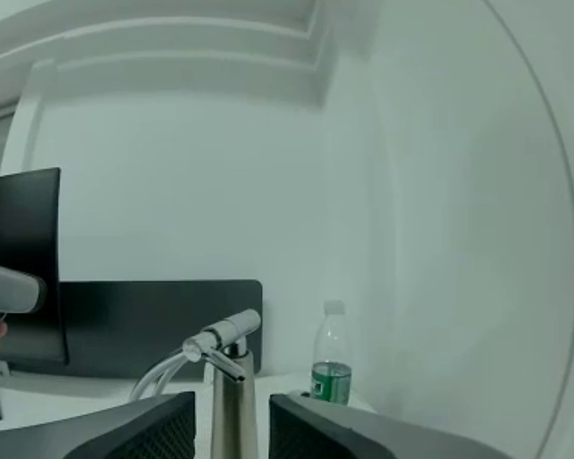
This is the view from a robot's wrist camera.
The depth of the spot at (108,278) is 44.9 cm.
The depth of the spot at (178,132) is 59.0 cm.
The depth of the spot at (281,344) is 57.4 cm.
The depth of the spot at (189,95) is 62.5 cm.
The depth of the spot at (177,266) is 51.9 cm.
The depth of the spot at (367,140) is 63.8 cm.
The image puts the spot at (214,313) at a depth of 48.1 cm.
